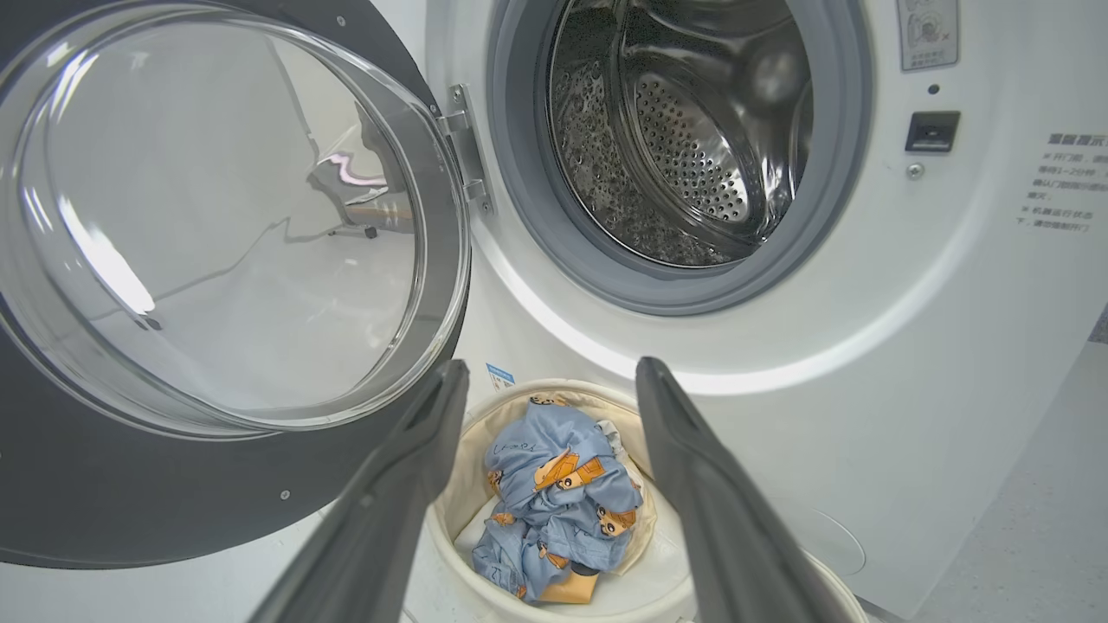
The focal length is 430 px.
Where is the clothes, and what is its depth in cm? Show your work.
Position in the image: (554, 492)
Opposite edges: (498, 495), (640, 515)
Size in pixels = sqrt((640 - 498)**2 + (515 - 495)**2) = 143 px
Physical size ~ 14.4 cm
Depth = focal length * physical size / size in pixels = 430 * 14.4 / 143 = 43.3 cm
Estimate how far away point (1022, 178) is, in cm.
19.3
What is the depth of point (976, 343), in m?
0.238
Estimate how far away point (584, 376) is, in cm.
52.7
